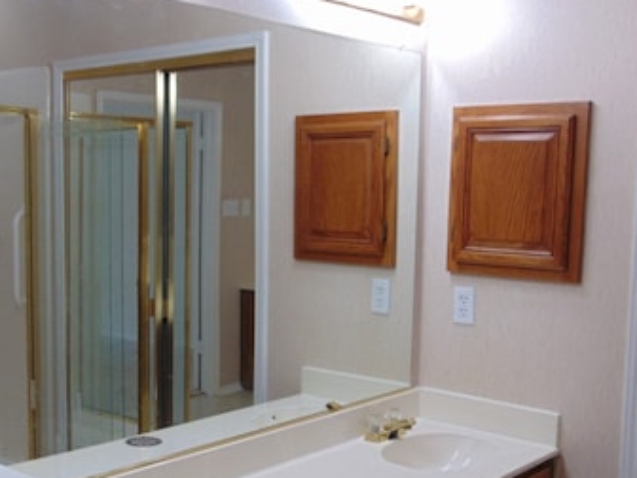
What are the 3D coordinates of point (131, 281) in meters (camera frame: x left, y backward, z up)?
(0.42, -2.00, -0.10)

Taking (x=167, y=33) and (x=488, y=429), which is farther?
(x=488, y=429)

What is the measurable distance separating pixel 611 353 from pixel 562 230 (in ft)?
1.19

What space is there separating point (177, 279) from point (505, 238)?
3.43 feet

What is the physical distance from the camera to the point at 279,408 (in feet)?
7.81

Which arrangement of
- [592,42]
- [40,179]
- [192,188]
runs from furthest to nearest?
[592,42] → [192,188] → [40,179]

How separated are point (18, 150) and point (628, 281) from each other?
1.63 metres

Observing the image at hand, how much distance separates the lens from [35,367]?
5.94 feet

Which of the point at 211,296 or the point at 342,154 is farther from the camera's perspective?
the point at 342,154

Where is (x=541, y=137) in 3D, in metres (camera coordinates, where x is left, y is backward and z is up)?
(-0.62, -2.61, 0.28)

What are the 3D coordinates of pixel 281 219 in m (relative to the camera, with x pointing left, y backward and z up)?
(0.10, -2.44, 0.05)

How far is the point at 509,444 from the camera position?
2654mm

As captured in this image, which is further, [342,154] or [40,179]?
[342,154]

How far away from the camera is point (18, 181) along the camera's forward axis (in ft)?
5.72

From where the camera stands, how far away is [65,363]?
73.6 inches

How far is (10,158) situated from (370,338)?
1.33 metres

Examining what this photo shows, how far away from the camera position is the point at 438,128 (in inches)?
111

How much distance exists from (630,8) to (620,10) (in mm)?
24

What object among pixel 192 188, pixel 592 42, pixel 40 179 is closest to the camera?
pixel 40 179

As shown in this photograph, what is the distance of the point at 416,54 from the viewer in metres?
2.80

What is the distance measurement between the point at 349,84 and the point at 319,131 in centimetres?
17

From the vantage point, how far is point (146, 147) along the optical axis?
2029 mm

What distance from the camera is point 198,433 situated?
7.03 ft
